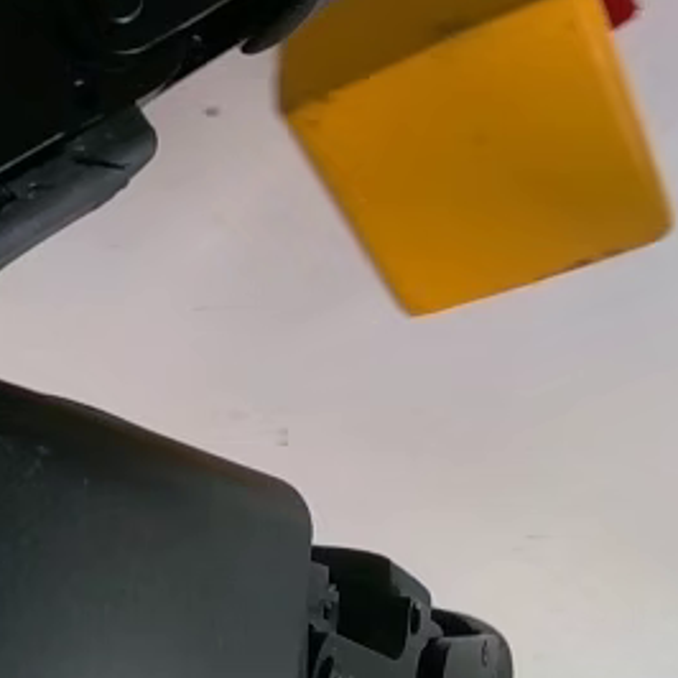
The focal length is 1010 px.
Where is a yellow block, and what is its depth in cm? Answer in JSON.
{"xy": [485, 100], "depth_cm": 14.1}
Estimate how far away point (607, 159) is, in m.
0.14
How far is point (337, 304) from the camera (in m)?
0.30
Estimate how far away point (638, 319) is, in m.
0.30
